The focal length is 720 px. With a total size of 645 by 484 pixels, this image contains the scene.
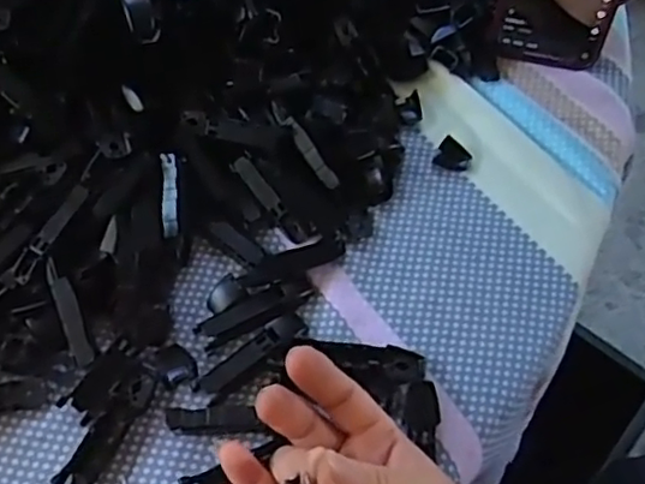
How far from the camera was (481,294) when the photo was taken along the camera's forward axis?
0.416 m

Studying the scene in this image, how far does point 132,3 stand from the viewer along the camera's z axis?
15.95 inches

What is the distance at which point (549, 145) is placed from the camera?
0.473 metres

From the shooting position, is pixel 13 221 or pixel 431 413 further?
pixel 13 221

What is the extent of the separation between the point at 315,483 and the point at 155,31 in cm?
26.7

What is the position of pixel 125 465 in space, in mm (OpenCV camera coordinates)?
(-98, 111, 364)

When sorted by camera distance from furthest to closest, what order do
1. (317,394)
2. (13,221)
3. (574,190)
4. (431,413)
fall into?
1. (574,190)
2. (13,221)
3. (431,413)
4. (317,394)

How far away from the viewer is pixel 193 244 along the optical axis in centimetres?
43.1

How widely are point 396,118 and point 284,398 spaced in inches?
9.71

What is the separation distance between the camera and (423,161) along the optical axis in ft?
1.530

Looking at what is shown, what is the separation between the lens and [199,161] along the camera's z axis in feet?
1.408

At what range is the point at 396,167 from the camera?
45.9 centimetres

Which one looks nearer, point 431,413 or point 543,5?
point 431,413

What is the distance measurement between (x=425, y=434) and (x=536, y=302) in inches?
4.11

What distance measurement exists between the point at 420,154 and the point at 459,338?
0.429ft

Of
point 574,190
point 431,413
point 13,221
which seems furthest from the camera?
point 574,190

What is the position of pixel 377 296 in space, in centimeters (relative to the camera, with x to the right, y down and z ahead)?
(3.2, 3.1, 41.5)

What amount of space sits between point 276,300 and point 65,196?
0.135 m

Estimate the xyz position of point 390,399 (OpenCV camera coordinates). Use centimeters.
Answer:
(3.6, 8.2, 37.8)

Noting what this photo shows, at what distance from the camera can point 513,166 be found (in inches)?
18.40

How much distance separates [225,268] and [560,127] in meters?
0.240

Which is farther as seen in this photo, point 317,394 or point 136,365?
point 136,365

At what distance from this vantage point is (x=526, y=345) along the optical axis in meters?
0.400
